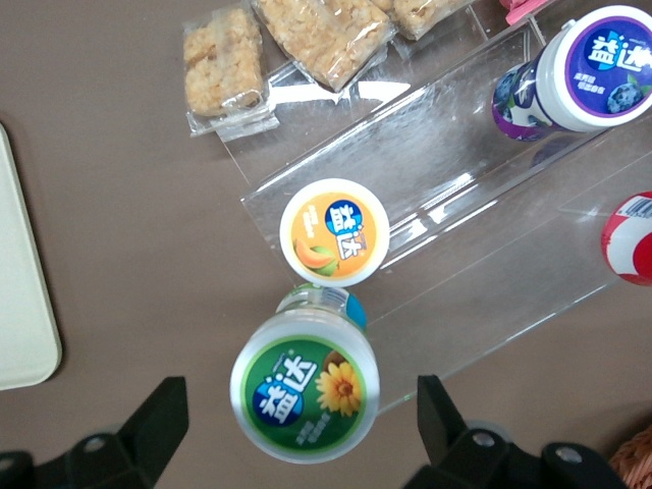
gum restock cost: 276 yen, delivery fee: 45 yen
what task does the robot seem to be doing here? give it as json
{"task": "picking up or sorting small containers around a clear plastic tray"}
how far the green gum @ (305, 396) from gripper fingers
Answer in centimeters.
1.3
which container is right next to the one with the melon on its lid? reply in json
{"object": "container with the green flower lid", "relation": "next to", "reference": "container with the orange melon lid"}
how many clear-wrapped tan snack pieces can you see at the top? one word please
three
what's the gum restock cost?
the gum restock cost is 276 yen.
